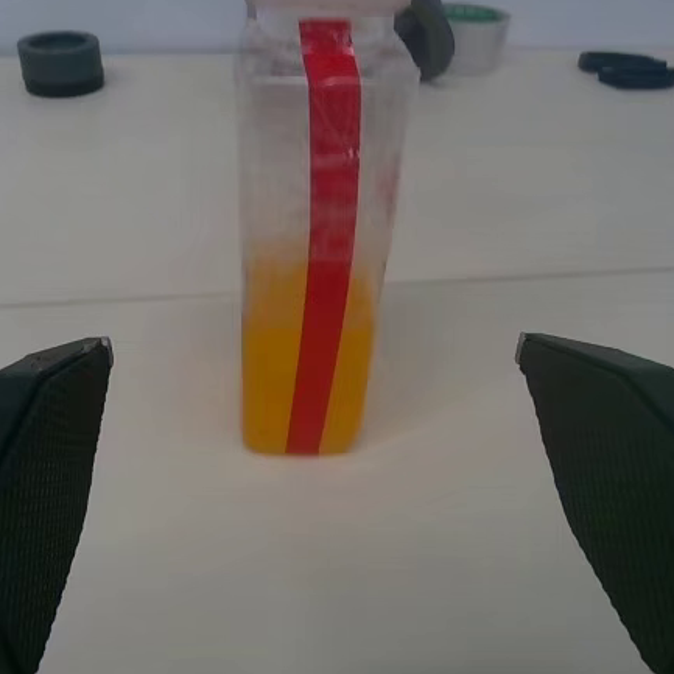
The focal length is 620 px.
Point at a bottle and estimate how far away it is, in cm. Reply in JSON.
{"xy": [327, 78], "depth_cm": 14.3}
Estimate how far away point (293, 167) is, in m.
0.155
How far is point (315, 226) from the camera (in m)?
0.164
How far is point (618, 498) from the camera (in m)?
0.076
